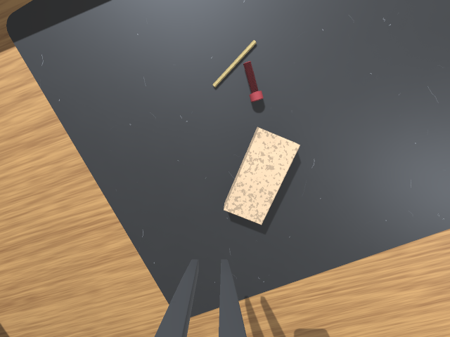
The bolt at (x=252, y=83) lies ahead of the gripper tips, along the gripper axis, by 10 cm.
Lining up the fingers on the driver bit at (x=234, y=63) means moving them 2 cm to the right and 14 cm up.
The end-effector-frame vertical offset from the gripper line to the box at (x=260, y=175) comes out to 4 cm up.
